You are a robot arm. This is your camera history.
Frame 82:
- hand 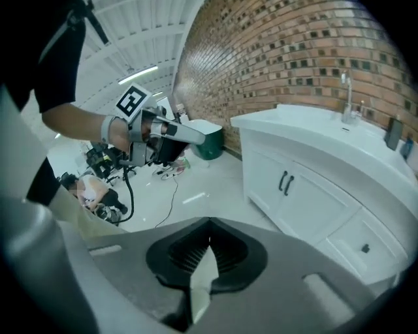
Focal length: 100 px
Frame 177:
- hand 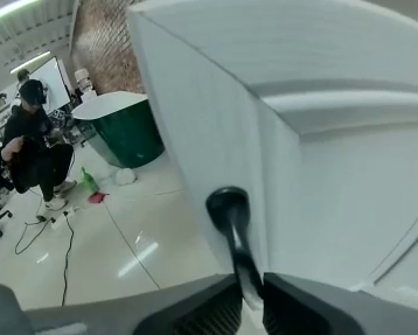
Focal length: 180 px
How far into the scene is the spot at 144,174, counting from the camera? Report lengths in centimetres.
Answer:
143.4 cm
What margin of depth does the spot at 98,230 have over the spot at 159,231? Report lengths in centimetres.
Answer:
13.0 cm
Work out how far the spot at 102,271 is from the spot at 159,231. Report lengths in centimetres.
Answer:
34.7 cm
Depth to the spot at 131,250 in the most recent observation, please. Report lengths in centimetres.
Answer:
80.9 cm
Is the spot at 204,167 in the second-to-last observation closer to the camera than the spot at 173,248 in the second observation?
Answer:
no
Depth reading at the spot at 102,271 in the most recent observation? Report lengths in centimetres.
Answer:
74.5 cm
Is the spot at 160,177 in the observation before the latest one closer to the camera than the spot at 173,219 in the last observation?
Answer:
no
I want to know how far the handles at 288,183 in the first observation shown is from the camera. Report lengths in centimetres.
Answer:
37.1 cm
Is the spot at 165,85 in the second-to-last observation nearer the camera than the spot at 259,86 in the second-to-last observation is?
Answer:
no
